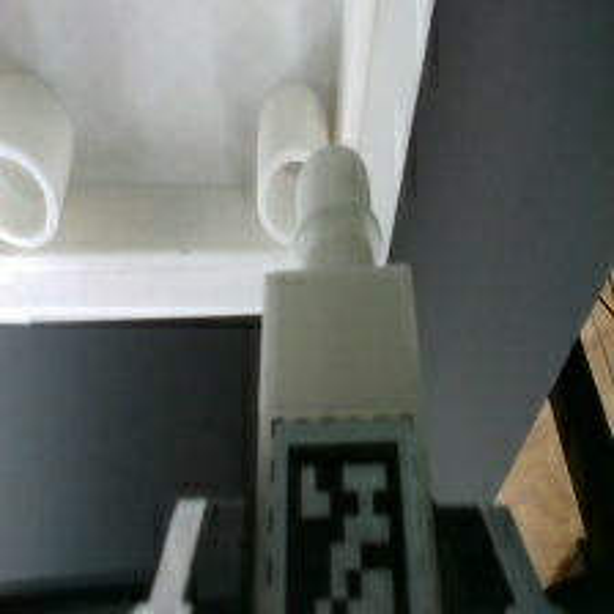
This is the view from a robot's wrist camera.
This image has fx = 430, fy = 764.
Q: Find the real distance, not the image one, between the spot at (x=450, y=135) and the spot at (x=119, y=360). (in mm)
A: Around 214 millimetres, point to point.
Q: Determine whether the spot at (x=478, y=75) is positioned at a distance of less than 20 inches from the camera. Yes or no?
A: yes
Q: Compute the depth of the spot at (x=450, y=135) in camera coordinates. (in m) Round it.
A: 0.22 metres or so.
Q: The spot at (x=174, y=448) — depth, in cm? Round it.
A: Around 33 centimetres.
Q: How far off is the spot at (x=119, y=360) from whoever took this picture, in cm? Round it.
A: Depth: 28 centimetres.
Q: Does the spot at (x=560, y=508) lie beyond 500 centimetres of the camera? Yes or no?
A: no
